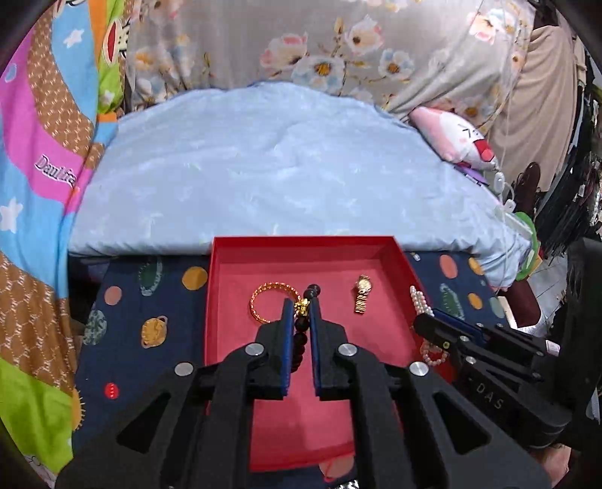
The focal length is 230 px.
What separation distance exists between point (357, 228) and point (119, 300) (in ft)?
1.151

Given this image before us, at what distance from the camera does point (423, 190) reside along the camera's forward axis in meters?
0.486

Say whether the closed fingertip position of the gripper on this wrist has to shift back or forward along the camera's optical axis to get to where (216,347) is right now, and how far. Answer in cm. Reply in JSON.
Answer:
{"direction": "forward", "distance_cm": 8.3}

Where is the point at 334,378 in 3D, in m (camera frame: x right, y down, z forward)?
(0.011, 0.044, 0.067)

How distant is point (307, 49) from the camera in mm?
669

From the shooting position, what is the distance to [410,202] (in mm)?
429

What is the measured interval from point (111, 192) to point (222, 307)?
0.943 ft

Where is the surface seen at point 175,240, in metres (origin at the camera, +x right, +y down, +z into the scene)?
(-0.158, -0.005, 0.262)

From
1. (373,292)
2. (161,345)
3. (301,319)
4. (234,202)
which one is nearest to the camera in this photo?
(301,319)

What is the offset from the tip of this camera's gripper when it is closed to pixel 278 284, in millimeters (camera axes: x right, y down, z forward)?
(-27, 13, 149)

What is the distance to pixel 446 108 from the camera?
2.671 ft

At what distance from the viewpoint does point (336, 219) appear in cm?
34.1

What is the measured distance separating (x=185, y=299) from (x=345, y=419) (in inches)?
8.89

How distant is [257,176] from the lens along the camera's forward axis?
38.3 cm

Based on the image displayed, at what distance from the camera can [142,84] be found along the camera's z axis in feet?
1.983

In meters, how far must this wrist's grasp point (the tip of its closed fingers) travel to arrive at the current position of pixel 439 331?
0.104

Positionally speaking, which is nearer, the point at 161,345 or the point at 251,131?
the point at 161,345

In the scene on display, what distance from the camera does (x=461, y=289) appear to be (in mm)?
330

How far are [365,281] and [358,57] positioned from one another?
926 mm

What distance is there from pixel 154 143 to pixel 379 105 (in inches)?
37.29

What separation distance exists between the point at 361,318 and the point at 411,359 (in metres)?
0.085

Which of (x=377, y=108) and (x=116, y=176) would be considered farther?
(x=377, y=108)

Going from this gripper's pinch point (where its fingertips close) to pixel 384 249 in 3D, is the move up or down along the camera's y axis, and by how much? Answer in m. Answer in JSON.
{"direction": "up", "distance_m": 0.028}

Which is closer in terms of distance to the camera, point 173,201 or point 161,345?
point 161,345

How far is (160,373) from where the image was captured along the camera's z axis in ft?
0.595

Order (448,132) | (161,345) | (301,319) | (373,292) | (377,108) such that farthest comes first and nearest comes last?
(377,108), (448,132), (373,292), (161,345), (301,319)

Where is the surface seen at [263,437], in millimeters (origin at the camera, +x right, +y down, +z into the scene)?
(-35, 181, 159)
